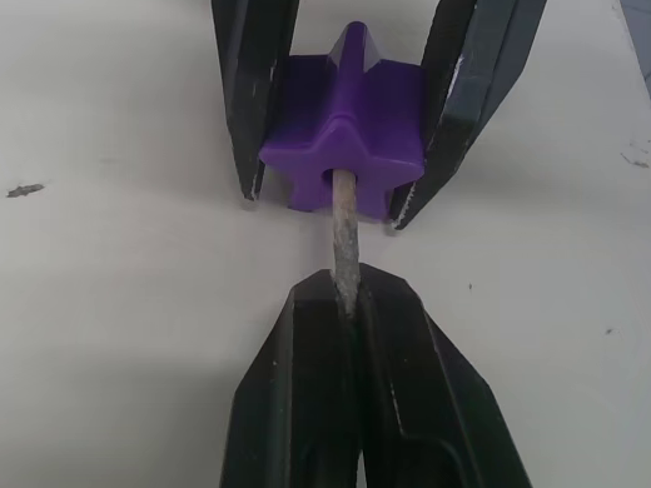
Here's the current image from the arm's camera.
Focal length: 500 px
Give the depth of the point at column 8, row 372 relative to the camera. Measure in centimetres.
8.6 cm
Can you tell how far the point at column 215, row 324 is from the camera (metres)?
0.096 m
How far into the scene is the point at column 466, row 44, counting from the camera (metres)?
0.089 m
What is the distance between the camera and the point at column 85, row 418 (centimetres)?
8.4 cm
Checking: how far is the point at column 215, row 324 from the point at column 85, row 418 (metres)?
0.028 m
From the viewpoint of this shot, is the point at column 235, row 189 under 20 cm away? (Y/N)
Y
